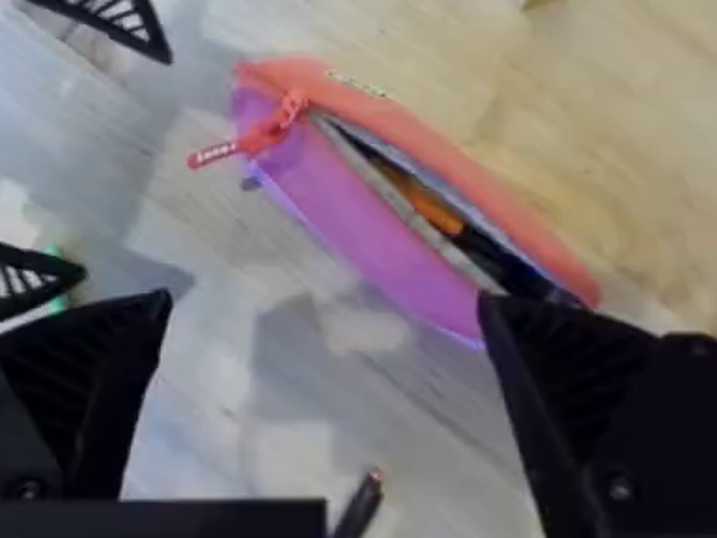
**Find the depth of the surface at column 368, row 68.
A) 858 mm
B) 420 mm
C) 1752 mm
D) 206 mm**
B

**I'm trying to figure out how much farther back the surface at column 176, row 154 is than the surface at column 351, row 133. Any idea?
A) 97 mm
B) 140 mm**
A

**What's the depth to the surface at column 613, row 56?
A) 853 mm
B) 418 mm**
B

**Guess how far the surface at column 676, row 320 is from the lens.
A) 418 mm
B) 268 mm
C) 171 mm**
A

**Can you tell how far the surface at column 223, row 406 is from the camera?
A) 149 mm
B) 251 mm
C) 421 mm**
C

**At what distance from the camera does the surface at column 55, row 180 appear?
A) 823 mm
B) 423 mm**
B

